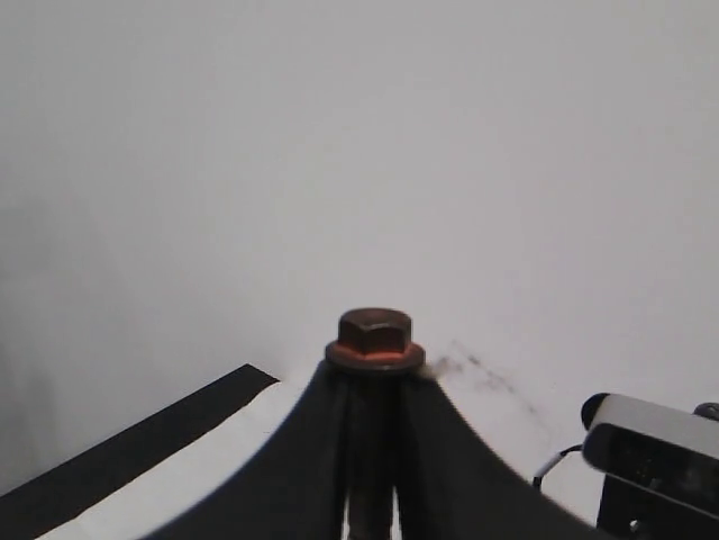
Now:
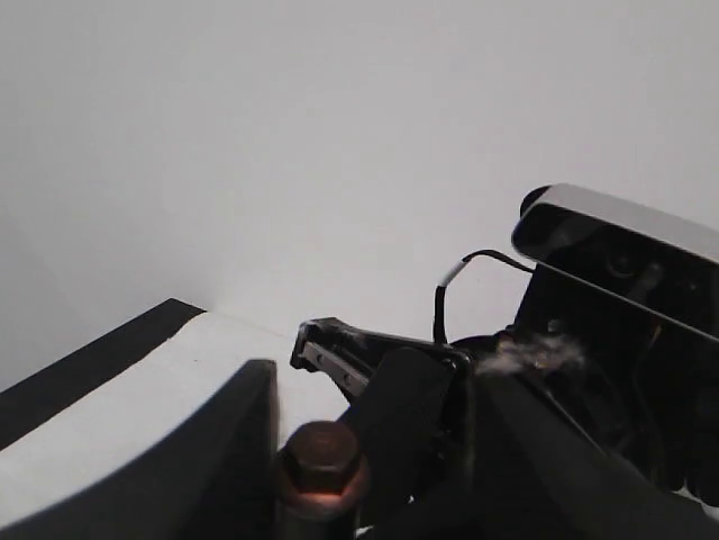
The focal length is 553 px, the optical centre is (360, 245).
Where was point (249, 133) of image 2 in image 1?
[337, 220]
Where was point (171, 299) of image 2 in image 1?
[247, 365]
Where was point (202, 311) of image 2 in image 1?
[275, 380]
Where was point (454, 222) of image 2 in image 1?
[531, 323]
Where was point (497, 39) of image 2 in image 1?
[584, 156]
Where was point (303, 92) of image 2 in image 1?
[391, 188]
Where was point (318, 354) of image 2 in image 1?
moved
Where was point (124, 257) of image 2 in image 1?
[208, 321]
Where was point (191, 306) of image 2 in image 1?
[265, 374]
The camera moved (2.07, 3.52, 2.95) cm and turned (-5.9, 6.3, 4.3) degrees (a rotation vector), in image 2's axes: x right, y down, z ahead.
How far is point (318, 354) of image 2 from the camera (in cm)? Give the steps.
Match in image 1: it moved, so can't triangulate
Depth by eye ≈ 21.6 cm
